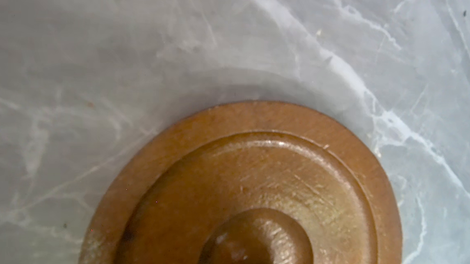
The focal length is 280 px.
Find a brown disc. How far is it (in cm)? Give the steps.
Pixel: (255, 192)
Edges: (83, 242), (401, 241)
Size in the image = sqrt((401 - 83)**2 + (242 - 241)**2) = 318 px
Real size ~ 10.8 cm
Distance from the camera = focal length * real size / size in the image = 280 * 10.8 / 318 = 9.5 cm
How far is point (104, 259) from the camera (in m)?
0.082
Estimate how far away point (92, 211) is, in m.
0.088
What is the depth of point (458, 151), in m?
0.121
